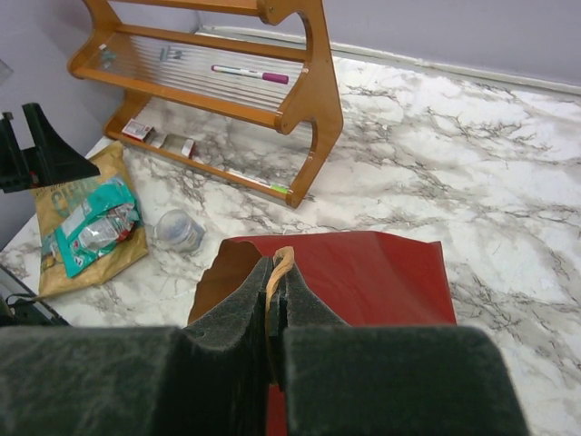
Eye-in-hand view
### What's the span of the teal packet along its longest direction?
[A] 0.084 m
[B] 0.042 m
[C] 0.168 m
C

### In three-dimensional space, how far apart are the bag at 55,202 and the teal packet at 103,220?
[A] 0.145 m
[B] 0.229 m
A

### How far off is the bag at 55,202 from whoever took this picture?
[A] 0.418 m
[B] 0.691 m
[C] 0.253 m
B

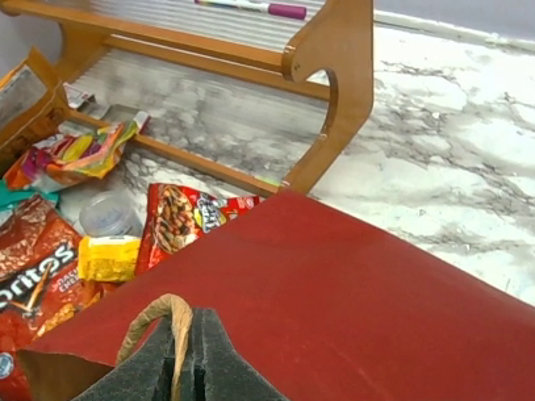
### In three-dimensional space, how far apart are the wooden rack at 270,51 and the yellow packet at 107,257?
[A] 0.139 m
[B] 0.250 m
B

### How far off is the yellow packet at 107,257 from whoever took this picture?
[A] 3.414 m
[B] 0.518 m
[C] 0.971 m
[D] 1.821 m
B

